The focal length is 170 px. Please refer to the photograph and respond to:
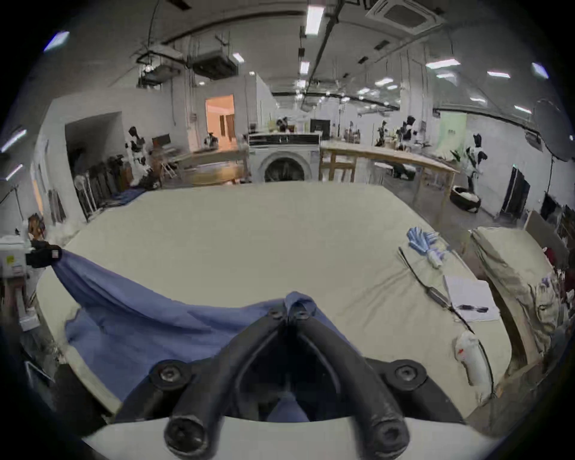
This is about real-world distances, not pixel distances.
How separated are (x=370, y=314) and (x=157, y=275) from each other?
529 mm

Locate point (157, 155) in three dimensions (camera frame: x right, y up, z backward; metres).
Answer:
(-3.500, 1.995, -3.400)

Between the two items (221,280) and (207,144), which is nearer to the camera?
(221,280)

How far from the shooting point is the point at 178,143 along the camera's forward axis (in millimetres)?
4669

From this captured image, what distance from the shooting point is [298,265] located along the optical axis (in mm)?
415

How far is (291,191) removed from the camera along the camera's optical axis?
0.864 m

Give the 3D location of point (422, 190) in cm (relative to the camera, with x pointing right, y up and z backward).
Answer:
(290.3, 86.2, -283.5)

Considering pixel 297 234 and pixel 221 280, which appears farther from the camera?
pixel 297 234

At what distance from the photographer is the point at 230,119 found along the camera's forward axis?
5.126m

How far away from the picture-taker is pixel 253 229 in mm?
559

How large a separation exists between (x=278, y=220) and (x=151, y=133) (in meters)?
5.958

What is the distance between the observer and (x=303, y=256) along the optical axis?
444 mm

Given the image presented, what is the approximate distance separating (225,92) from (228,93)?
14.5cm

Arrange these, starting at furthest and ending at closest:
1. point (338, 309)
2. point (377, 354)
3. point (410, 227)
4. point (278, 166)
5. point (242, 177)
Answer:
point (242, 177), point (278, 166), point (410, 227), point (338, 309), point (377, 354)

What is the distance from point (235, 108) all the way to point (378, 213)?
20.781ft

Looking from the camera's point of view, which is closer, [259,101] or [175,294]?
[175,294]

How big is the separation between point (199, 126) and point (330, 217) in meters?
6.757

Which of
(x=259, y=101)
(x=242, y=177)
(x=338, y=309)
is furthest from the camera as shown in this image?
(x=259, y=101)

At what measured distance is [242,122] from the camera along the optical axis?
5.127 meters

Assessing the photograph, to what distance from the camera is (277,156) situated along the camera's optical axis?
1315mm

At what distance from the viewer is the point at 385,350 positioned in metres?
0.218

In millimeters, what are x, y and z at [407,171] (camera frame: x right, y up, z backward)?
(2774, 1369, -3160)

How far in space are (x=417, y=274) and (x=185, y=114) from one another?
21.921ft
